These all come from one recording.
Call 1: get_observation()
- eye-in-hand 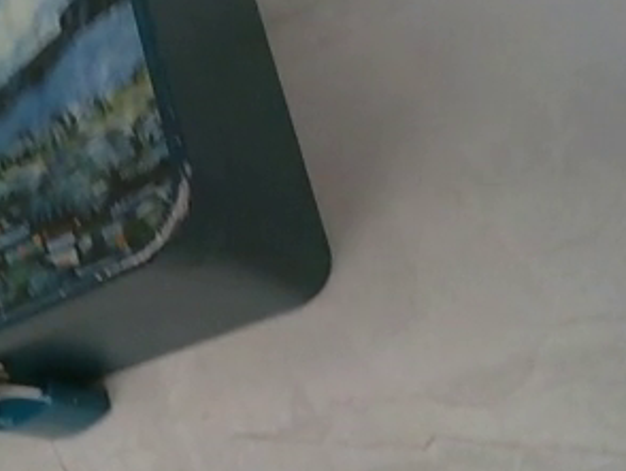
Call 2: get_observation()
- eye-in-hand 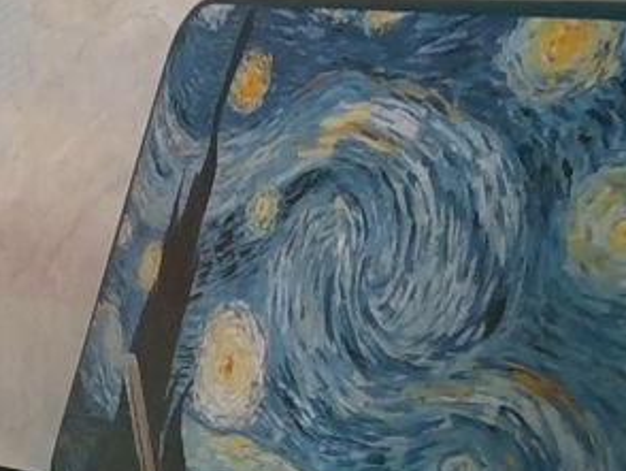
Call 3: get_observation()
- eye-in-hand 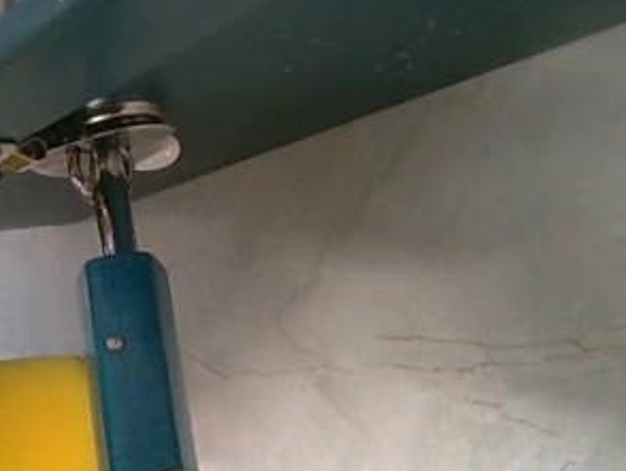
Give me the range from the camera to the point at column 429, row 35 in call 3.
~9.3 cm
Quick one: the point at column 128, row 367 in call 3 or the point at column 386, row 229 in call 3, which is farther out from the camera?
the point at column 386, row 229 in call 3
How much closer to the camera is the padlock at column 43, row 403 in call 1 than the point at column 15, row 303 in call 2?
23.9 cm
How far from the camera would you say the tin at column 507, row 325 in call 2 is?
~11.0 cm
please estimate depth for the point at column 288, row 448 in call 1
~20.5 cm
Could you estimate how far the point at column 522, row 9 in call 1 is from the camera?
~20.6 cm
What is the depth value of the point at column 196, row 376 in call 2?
~16.0 cm
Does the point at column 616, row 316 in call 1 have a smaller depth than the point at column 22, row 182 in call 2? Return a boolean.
true
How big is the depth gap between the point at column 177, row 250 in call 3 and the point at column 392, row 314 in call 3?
~3.1 cm
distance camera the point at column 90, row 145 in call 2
~40.4 cm
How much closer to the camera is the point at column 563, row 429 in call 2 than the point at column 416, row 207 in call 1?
10.4 cm
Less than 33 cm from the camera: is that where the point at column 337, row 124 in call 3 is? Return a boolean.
true
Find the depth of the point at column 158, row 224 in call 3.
~16.4 cm
